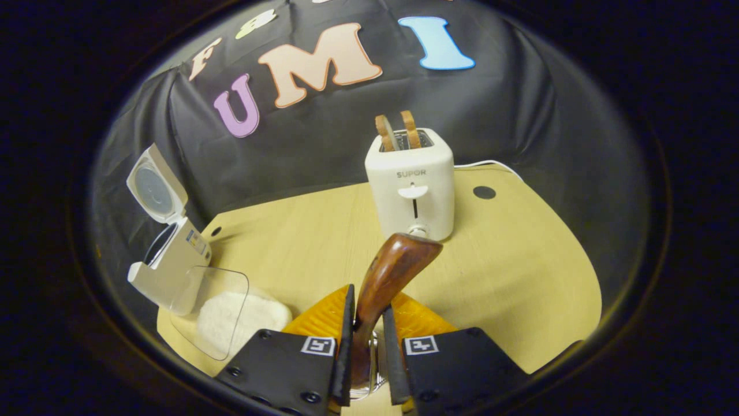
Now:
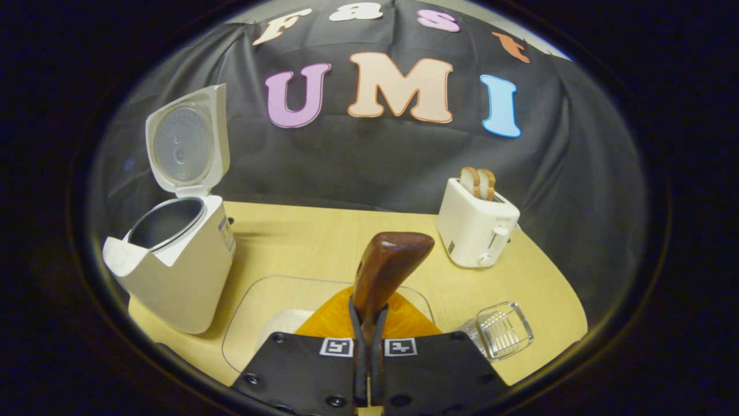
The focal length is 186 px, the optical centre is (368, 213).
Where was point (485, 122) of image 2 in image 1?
[423, 62]
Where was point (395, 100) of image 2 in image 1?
[313, 78]
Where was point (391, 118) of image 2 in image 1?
[318, 94]
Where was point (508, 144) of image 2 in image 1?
[463, 77]
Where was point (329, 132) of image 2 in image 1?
[276, 127]
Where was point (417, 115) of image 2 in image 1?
[340, 81]
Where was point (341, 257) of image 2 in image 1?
[279, 243]
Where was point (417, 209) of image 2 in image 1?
hidden
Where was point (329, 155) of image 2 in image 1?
[282, 148]
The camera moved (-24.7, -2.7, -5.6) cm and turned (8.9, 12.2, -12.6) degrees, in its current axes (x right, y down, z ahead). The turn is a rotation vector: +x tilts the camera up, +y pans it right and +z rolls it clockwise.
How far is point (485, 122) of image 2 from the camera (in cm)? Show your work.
In image 1: (423, 62)
Lens distortion: too large to triangulate
Depth ~ 49.3 cm
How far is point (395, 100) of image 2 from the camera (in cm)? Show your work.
In image 1: (313, 78)
Lens distortion: too large to triangulate
Depth ~ 50.3 cm
